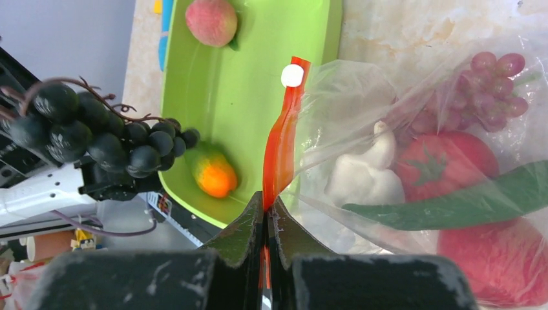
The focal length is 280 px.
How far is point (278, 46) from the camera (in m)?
0.40
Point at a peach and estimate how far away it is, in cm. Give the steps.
Pixel: (212, 19)
Edge pixels: (187, 23), (236, 23)
Apparent size = 236 - 187 = 49 px
True size ~ 7.4 cm
Distance = focal length * true size / apparent size = 280 * 7.4 / 49 = 42.3 cm
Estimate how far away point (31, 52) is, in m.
0.60
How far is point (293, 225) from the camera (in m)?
0.10
